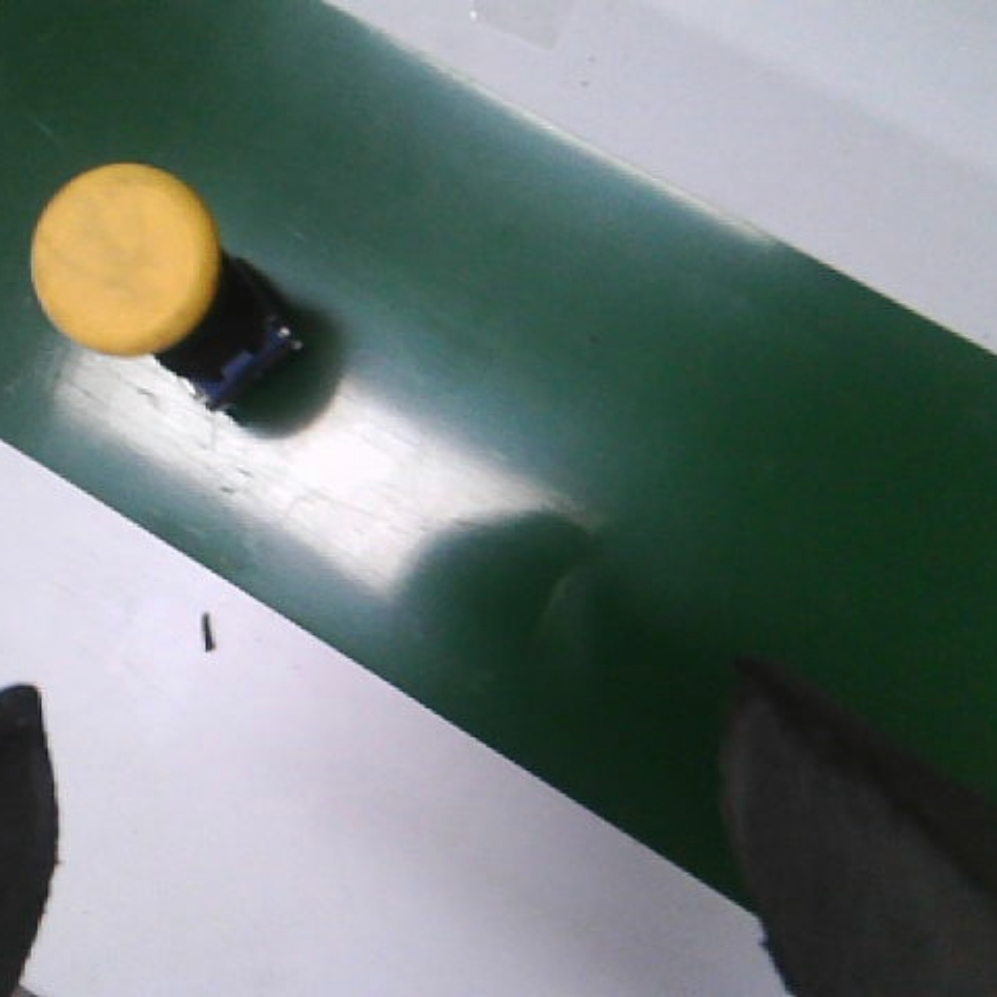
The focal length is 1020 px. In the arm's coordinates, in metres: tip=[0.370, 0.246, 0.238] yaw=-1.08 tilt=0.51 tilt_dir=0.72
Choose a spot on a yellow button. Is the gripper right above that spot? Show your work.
Yellow button: at (125, 248)
Where the gripper would land: (474, 676)
Offset right in the image ≈ -0.052 m
Offset up in the image ≈ 0.080 m
Image right, in the arm's axes = (cos(yaw), sin(yaw)) = (cos(-1.08), sin(-1.08)) = (0.471, -0.882)
Image up, in the arm's axes = (-sin(yaw), cos(yaw)) = (0.882, 0.471)
Move = offset right · image right + offset up · image up = -0.052 · (0.471, -0.882) + 0.080 · (0.882, 0.471) = (0.046, 0.084) m
Target = tip + move = (0.370, 0.246) + (0.046, 0.084) = (0.416, 0.330) m
Distance to move = √(0.046² + 0.084²) = 0.096 m
Lined up (within 0.02 m)? 0.096 ≥ 0.02, so no
